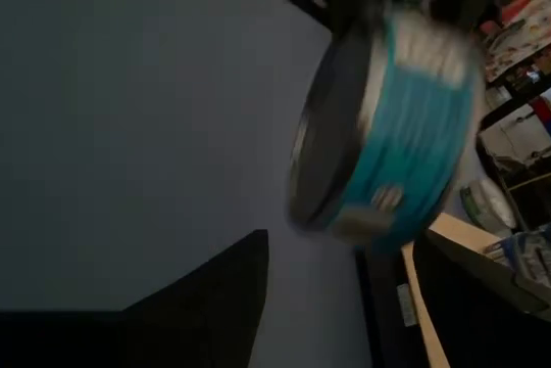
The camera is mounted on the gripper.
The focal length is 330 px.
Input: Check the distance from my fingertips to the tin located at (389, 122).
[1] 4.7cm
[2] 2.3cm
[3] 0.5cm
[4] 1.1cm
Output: [1]
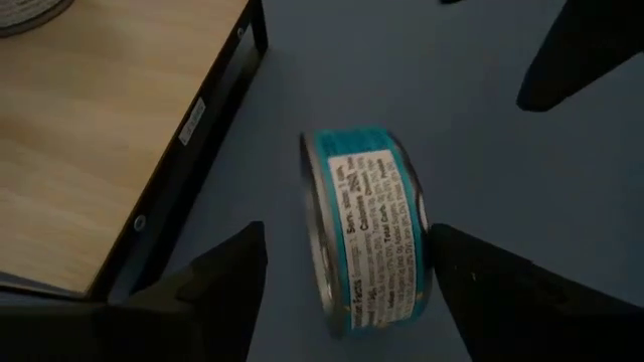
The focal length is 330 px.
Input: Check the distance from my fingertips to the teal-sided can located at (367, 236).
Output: 0.9cm
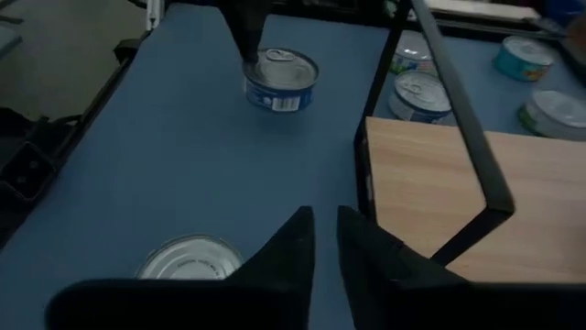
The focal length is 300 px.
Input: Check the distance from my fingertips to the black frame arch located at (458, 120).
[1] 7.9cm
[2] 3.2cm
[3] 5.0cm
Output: [1]
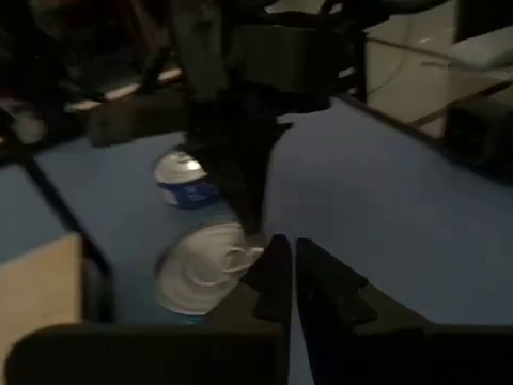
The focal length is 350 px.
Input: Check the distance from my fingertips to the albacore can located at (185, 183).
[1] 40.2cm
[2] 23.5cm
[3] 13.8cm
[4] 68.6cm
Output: [2]
